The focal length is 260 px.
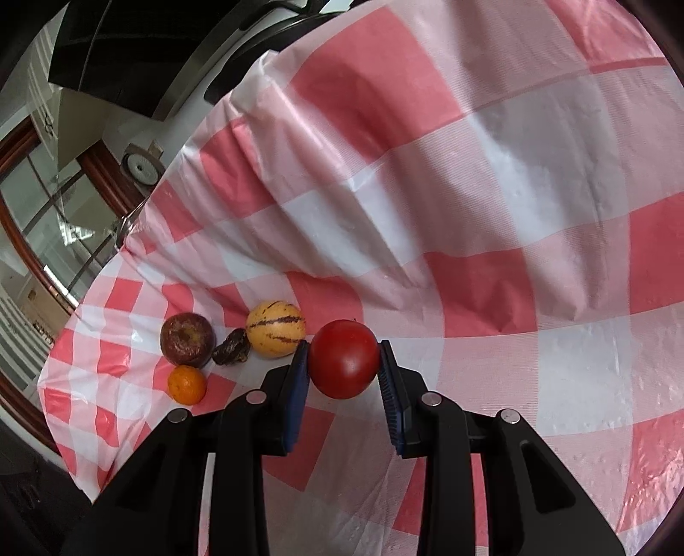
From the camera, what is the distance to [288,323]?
0.191 m

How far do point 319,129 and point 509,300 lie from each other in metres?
0.122

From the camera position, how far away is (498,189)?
84 mm

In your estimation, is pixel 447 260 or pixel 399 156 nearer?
pixel 399 156

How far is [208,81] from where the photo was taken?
60.2 centimetres

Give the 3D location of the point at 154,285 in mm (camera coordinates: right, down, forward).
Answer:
(-256, 4, 298)

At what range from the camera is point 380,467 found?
0.368 feet

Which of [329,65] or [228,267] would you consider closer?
[329,65]

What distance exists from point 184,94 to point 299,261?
37.39 inches

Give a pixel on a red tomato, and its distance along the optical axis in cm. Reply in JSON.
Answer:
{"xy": [344, 359], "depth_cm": 10.1}

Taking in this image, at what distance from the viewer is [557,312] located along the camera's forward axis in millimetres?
101

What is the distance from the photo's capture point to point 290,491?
0.396 ft

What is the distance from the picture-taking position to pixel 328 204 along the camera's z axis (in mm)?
123

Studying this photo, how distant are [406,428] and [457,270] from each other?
3.30 inches

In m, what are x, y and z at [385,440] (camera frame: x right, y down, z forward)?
(0.024, 0.084, 0.123)

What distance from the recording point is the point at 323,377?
4.07 inches

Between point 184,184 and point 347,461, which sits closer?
point 347,461

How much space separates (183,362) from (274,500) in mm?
174
